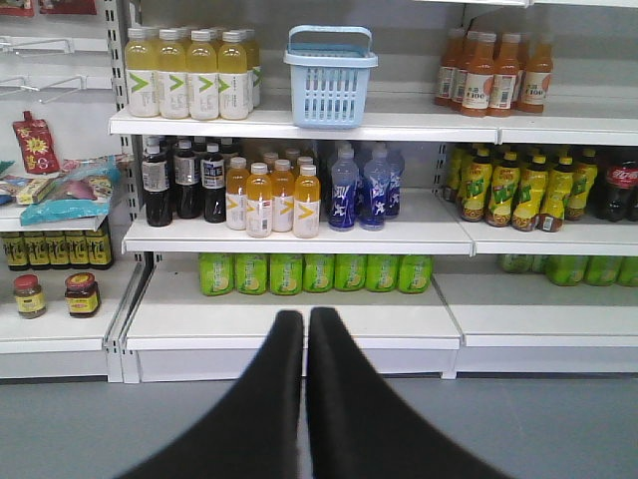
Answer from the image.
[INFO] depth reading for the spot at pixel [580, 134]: 1.1 m.
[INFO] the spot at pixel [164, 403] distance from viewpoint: 1.3 m.
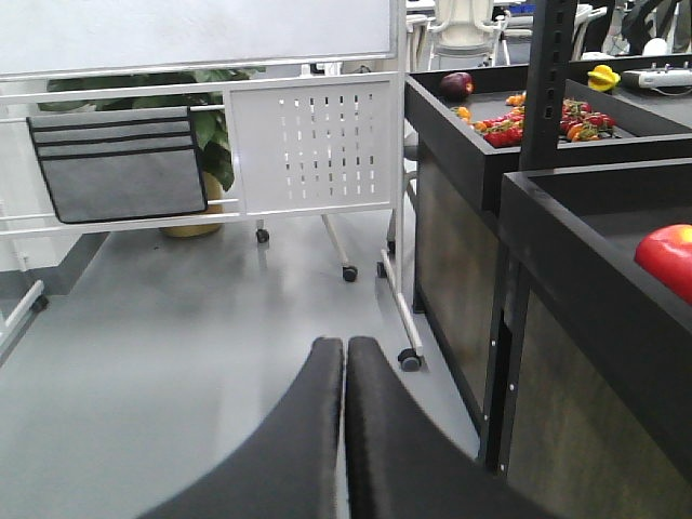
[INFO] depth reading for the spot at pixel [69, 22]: 1.3 m.
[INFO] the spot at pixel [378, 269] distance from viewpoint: 2.0 m.
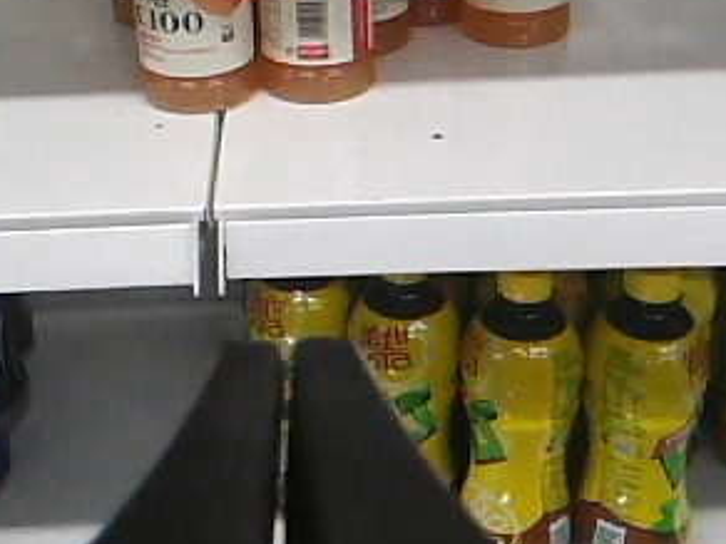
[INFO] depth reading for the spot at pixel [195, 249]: 0.6 m.
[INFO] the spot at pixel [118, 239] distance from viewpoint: 0.6 m.
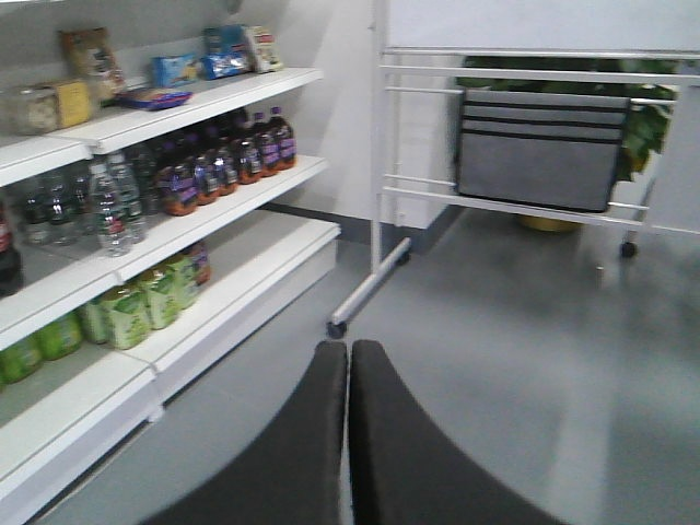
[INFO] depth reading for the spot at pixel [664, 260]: 2.1 m.
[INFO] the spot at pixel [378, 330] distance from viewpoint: 1.7 m.
